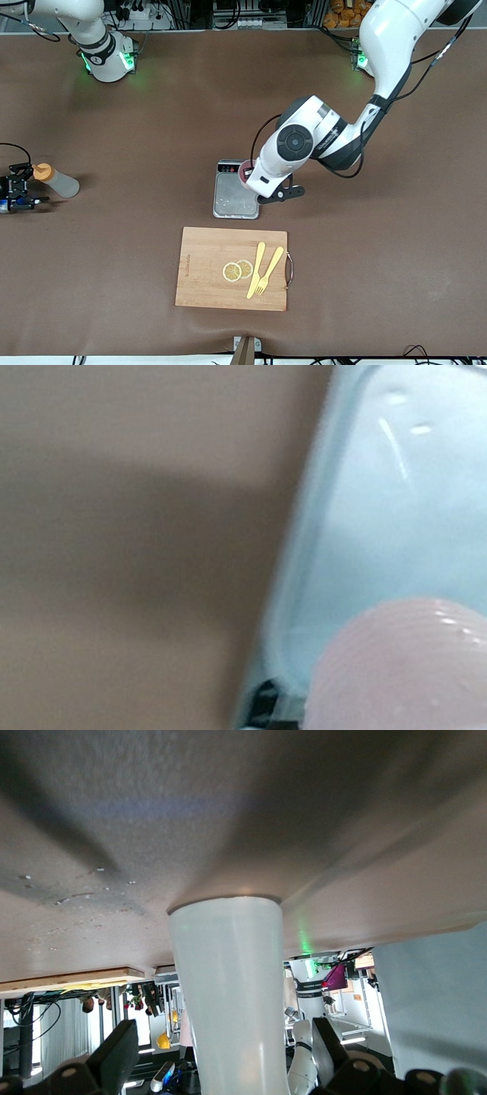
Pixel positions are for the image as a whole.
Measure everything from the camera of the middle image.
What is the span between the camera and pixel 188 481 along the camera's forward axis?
280mm

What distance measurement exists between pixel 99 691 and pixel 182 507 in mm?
99

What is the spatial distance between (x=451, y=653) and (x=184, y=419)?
15.9cm

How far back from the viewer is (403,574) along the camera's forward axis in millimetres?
247

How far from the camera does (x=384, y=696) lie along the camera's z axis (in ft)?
0.442

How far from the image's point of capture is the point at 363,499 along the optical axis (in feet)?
0.777

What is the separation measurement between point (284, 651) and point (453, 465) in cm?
9.9

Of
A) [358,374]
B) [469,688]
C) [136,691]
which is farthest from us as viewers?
[136,691]

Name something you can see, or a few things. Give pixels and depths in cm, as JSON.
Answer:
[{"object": "scale", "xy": [479, 528], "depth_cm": 23.7}]

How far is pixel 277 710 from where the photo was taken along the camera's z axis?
0.292 meters

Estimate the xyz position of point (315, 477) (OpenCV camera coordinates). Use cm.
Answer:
(2.7, -2.5, 24.1)

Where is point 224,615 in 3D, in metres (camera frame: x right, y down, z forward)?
(-0.008, 0.030, 0.303)

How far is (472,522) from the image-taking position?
23.6cm

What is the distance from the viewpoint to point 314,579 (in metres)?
0.252

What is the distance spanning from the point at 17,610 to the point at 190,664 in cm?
7.8

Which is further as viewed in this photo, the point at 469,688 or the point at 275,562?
the point at 275,562

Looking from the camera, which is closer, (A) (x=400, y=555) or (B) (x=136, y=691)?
(A) (x=400, y=555)

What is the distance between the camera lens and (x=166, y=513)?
286 mm
